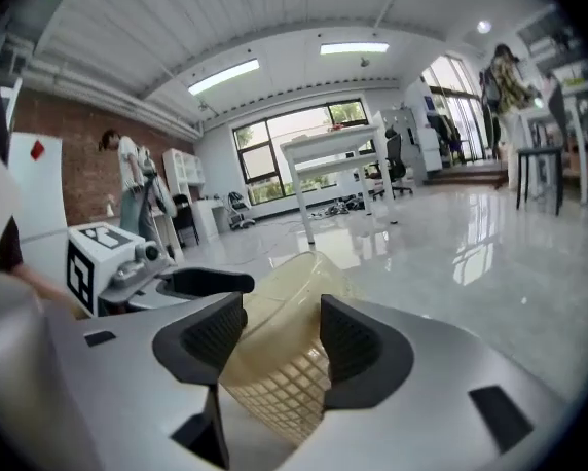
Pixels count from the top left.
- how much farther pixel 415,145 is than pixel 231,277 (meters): 2.63
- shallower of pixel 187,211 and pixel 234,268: pixel 234,268
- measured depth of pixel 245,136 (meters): 3.59
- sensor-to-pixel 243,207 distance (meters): 3.09
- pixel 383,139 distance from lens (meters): 2.93
